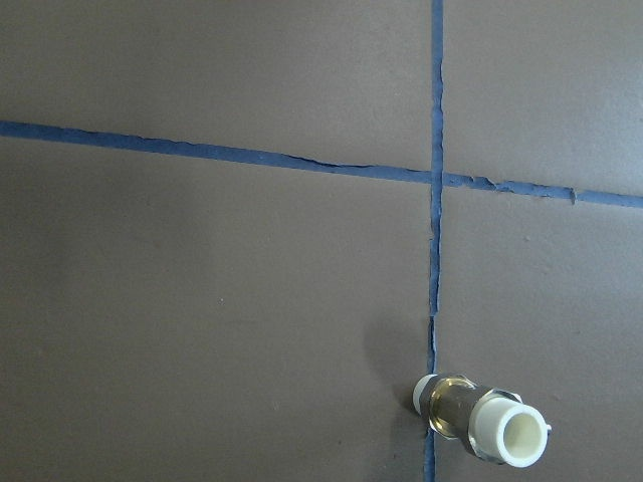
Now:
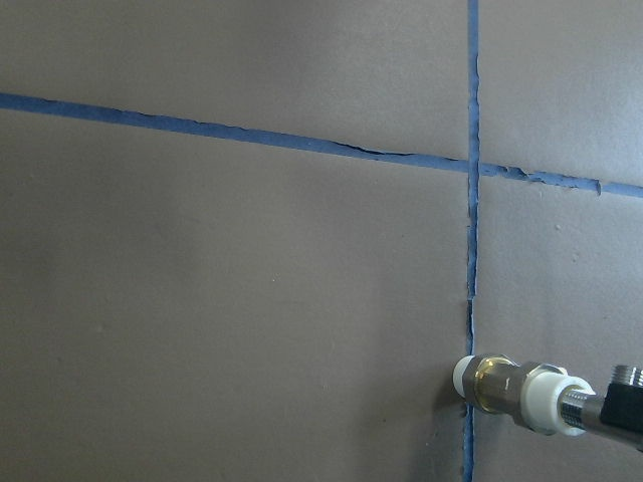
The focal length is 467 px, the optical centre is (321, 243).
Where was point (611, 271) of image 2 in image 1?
[585, 284]
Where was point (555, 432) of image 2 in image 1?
[504, 462]
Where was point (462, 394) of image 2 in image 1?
[420, 415]
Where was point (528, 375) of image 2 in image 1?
[478, 401]
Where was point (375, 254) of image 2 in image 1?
[330, 271]
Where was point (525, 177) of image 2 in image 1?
[493, 187]
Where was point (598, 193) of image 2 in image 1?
[572, 202]
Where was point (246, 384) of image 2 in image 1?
[193, 407]
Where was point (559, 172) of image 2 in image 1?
[529, 181]
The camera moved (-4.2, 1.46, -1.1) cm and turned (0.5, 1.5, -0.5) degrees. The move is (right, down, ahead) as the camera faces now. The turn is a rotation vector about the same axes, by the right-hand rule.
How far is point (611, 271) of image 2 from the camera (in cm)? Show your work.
In image 1: (585, 284)
Lens distortion: small
Corrected for the turn = (585, 284) rotated by (-0.5, -1.5, 0.5) degrees = (569, 290)
Parallax in x = 569 − 611 = -42 px
Pixels from centre = 569 − 321 = 248 px
Depth = (focal length × move right − pixels from centre × move ahead) / parallax = (467 × (-4.2) − 248 × (-1.1)) / (-42) = (-1961.4 − (-272.8)) / (-42) = -1688.6 / (-42) = 40.2 cm
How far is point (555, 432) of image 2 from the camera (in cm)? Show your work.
In image 1: (504, 462)
Lens distortion: small
Corrected for the turn = (504, 462) rotated by (-0.5, -1.5, 0.5) degrees = (489, 466)
Parallax in x = 489 − 555 = -66 px
Pixels from centre = 489 − 321 = 168 px
Depth = (focal length × move right − pixels from centre × move ahead) / parallax = (467 × (-4.2) − 168 × (-1.1)) / (-66) = (-1961.4 − (-184.8)) / (-66) = -1776.6 / (-66) = 26.9 cm
